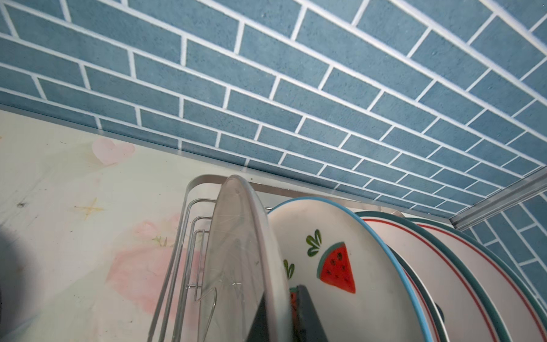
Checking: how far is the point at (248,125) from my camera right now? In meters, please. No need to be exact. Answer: 0.36 meters
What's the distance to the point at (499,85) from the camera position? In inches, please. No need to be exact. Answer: 12 inches
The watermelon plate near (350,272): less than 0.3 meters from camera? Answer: Yes
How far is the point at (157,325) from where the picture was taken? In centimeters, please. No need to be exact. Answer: 22 centimeters
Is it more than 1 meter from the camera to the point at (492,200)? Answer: No
